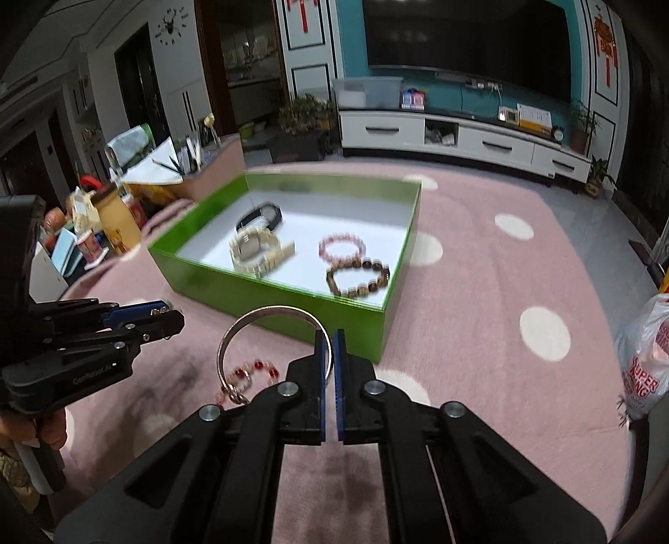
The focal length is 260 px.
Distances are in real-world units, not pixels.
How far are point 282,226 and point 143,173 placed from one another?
433 millimetres

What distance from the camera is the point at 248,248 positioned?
1.027 ft

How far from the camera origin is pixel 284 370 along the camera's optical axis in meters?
0.210

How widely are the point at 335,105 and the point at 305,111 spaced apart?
0.239 m

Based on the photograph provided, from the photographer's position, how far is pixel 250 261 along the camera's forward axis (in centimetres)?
32.0

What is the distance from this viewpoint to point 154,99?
2310 millimetres

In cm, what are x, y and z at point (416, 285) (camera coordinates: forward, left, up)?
(26.6, -9.1, -1.5)

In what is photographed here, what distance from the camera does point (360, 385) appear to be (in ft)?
0.276

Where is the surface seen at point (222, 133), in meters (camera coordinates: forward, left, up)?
(2.322, 1.174, 1.499)

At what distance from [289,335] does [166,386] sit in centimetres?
14.0

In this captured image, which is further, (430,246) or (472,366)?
(430,246)

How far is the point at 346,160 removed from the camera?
1.799 meters

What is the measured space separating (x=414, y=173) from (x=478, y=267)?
28.7 cm

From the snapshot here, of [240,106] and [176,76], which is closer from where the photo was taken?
[176,76]

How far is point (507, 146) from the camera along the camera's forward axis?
4.359ft

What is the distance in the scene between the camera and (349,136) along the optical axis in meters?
1.695

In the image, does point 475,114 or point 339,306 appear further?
point 475,114
